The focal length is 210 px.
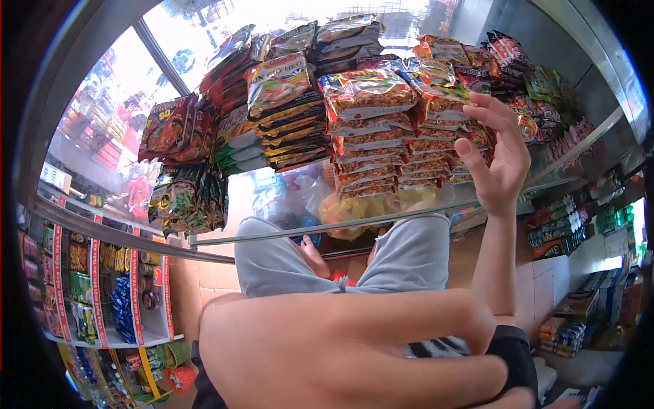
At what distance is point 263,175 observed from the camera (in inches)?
40.19

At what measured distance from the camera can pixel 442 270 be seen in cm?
47.0

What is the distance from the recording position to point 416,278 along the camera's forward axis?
1.494ft

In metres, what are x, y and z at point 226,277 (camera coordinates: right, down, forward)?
(-0.689, 0.450, 1.085)

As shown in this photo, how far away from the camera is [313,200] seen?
956 millimetres

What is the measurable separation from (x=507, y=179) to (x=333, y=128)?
22.3cm

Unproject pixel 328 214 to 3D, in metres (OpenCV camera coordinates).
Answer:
(-0.048, 0.049, 0.879)

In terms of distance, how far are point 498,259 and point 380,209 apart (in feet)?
2.261

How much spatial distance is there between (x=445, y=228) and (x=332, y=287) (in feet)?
1.106

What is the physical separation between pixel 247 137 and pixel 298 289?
0.373 m

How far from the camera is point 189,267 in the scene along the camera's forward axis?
107.6 cm

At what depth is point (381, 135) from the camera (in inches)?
11.92

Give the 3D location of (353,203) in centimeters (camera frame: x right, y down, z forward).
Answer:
(5.6, 0.3, 87.3)

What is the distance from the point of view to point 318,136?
0.425 m

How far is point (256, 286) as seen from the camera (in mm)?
463

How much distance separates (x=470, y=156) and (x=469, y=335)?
0.293 meters

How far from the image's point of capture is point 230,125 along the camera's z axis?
0.433 meters

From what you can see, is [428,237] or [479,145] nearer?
[479,145]

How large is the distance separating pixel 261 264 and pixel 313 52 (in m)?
0.502
